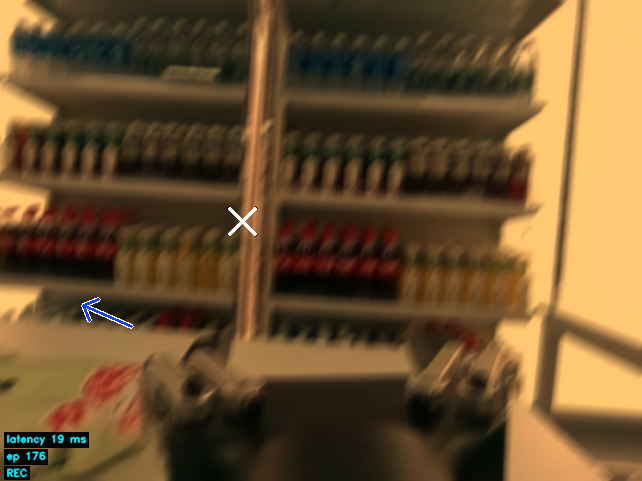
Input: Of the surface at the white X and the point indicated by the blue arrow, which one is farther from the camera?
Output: the point indicated by the blue arrow
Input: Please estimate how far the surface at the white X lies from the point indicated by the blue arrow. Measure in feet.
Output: about 2.7 feet
